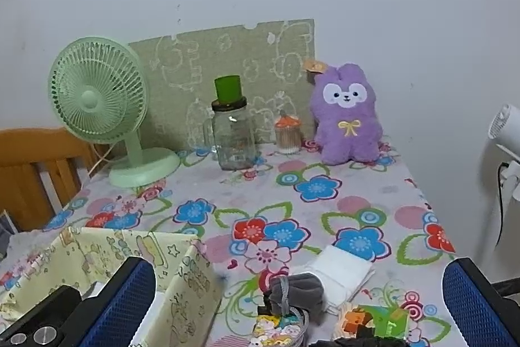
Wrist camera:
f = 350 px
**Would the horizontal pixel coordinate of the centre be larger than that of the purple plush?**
no

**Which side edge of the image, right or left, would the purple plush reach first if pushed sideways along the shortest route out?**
right

